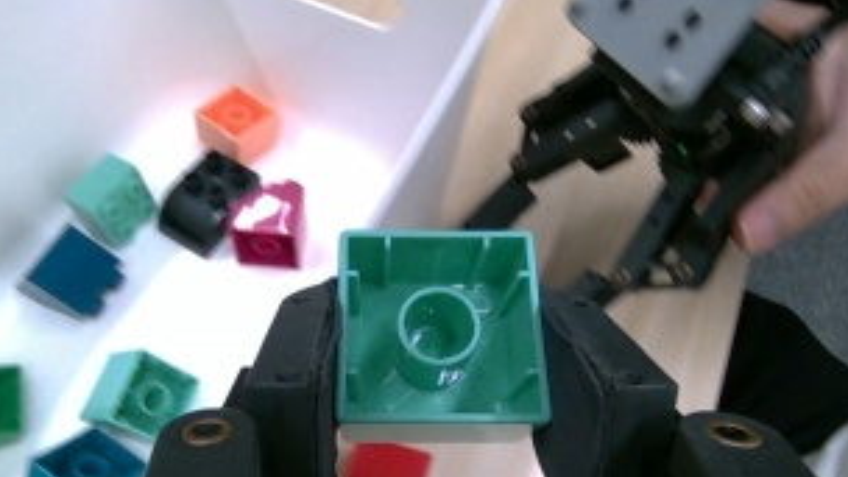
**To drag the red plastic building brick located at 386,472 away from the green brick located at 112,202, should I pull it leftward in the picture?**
No.

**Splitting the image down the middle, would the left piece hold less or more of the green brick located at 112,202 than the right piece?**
More.

